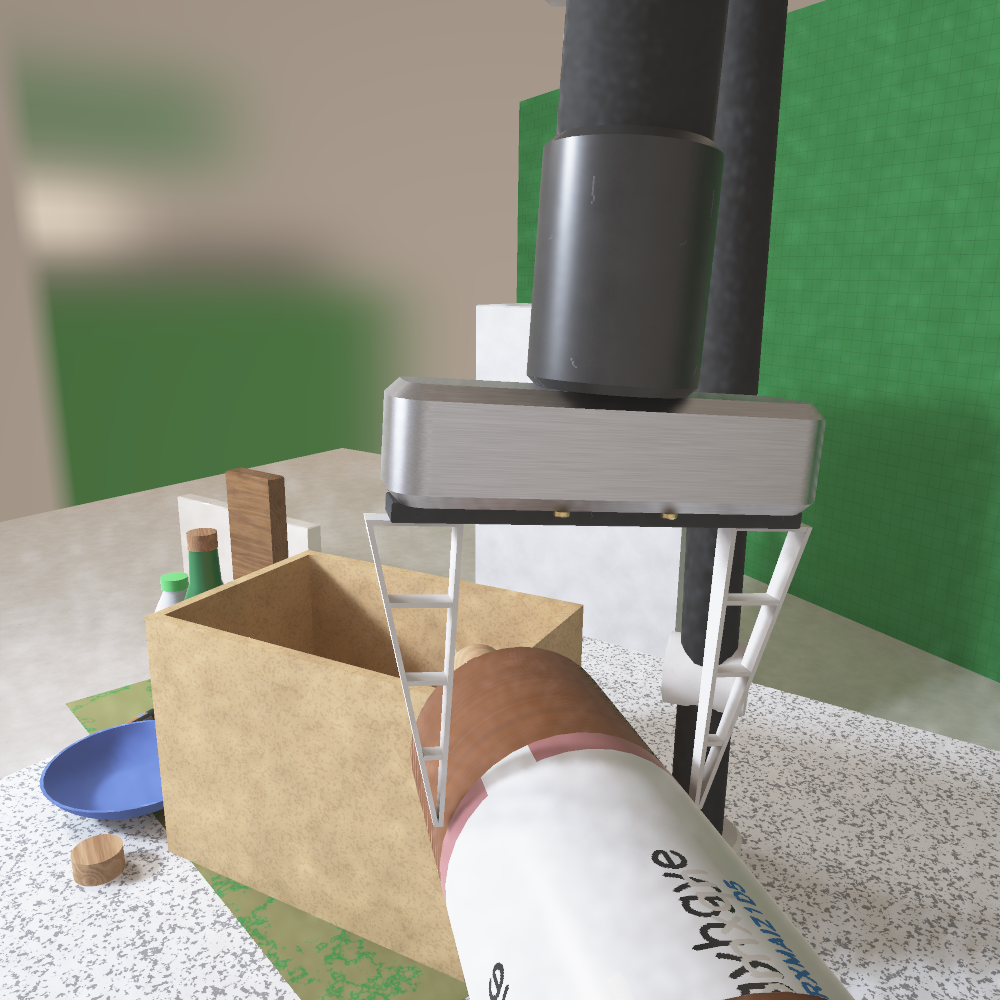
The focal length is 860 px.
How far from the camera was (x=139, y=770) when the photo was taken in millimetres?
869

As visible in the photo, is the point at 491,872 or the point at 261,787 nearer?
the point at 491,872

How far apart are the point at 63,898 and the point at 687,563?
568 mm

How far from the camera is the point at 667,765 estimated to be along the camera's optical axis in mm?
895

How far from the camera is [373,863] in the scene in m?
0.636

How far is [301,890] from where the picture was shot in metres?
0.681

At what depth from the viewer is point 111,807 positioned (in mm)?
809

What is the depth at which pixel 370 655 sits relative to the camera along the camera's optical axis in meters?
0.847

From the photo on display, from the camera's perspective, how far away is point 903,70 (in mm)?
3208

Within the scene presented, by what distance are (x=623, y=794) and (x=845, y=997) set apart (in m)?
0.076

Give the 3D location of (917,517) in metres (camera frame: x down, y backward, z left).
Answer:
(0.068, -3.368, -1.629)

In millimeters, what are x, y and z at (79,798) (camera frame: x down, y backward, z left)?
(282, -817, 398)

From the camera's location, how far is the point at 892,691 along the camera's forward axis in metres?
3.073

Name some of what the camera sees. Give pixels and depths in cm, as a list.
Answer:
- bowl (107, 774): 86.1 cm
- cylinder (97, 860): 71.1 cm

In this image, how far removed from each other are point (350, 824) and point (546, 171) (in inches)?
20.88

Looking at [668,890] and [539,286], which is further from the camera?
[539,286]

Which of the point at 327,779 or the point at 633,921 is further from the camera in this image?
the point at 327,779

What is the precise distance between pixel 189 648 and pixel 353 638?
20.0 centimetres
